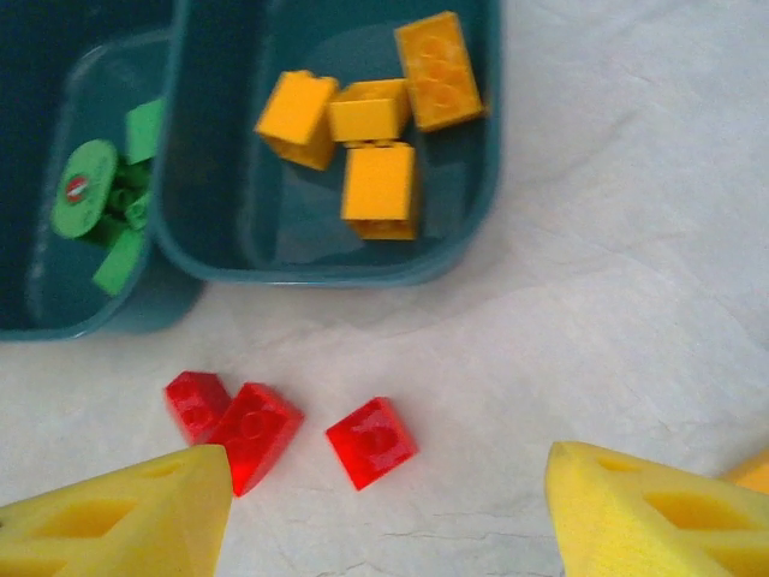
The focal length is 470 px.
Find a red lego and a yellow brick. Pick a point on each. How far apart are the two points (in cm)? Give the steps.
Red lego: pixel (373, 441), depth ≈ 21.9 cm
Yellow brick: pixel (380, 201), depth ≈ 23.0 cm
Gap across the image ≈ 11.4 cm
Depth gap = 23.0 − 21.9 = 1.1 cm
Straight-line distance = √(gap across the image² + depth gap²) = √(11.4² + 1.1²) = 11.5 cm
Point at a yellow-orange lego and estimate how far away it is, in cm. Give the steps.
Position in the image: (430, 45)
Opposite edges: (407, 80), (469, 62)
Size in pixels = √((469 − 407)² + (80 − 62)²) = 65 px
True size ≈ 3.3 cm
Distance from the camera = focal length × true size ÷ size in pixels = 470 × 3.3 ÷ 65 = 23.9 cm
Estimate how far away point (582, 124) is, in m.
0.249
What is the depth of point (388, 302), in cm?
25.5
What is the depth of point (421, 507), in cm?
22.8
